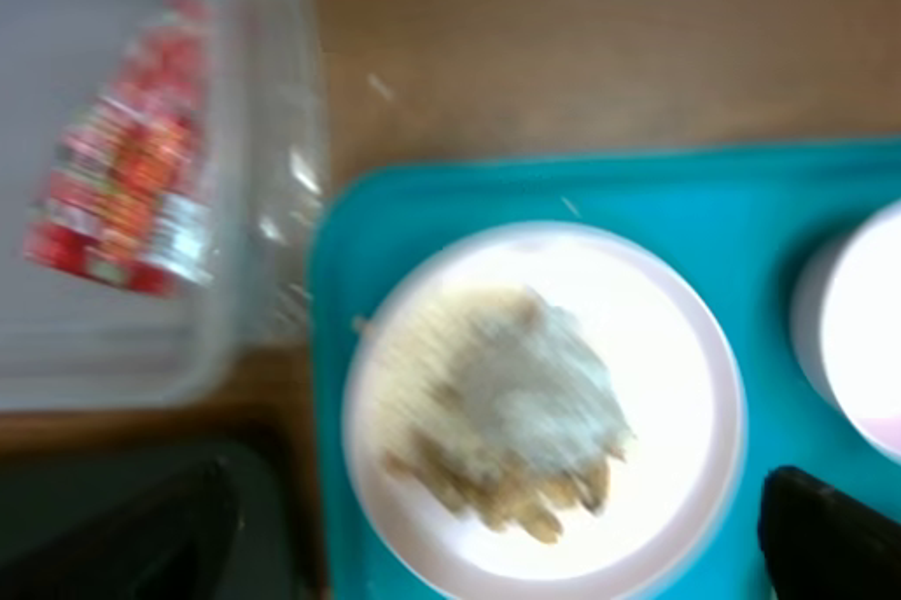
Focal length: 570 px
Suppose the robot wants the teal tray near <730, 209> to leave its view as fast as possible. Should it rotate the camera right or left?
left
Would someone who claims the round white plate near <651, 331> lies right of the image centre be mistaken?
no
